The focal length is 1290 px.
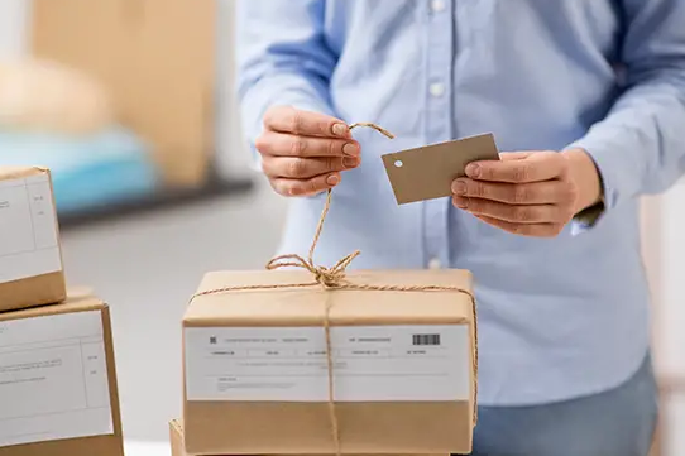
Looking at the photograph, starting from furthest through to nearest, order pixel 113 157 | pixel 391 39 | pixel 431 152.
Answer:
pixel 113 157, pixel 391 39, pixel 431 152

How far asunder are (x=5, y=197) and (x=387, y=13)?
46 centimetres

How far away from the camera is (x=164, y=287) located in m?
3.37

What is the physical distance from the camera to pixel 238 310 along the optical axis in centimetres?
102

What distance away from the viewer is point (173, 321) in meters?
3.25

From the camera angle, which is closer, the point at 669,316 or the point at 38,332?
the point at 38,332

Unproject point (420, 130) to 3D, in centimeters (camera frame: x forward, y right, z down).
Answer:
(138, 8, -10)

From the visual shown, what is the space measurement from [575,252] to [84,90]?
2.57 m

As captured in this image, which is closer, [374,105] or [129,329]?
[374,105]

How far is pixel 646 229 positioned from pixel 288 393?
74.5 inches

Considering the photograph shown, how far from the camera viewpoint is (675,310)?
2.74 meters

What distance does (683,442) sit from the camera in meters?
2.74

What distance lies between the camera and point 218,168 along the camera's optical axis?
3.82 metres

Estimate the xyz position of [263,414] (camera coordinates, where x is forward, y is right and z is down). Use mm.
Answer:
(1012, -62, 147)

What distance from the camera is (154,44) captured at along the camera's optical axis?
3725mm

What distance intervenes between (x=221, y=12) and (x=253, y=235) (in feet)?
2.15

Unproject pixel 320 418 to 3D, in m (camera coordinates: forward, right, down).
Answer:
(1.01, -0.02, 0.15)

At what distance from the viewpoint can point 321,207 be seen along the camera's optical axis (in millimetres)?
1411

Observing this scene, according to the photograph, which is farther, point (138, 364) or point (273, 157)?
point (138, 364)

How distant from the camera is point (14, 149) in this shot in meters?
3.54

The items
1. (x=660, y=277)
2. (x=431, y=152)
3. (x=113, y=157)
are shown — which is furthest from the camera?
(x=113, y=157)

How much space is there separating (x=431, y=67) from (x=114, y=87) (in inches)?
101

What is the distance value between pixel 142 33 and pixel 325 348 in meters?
2.86
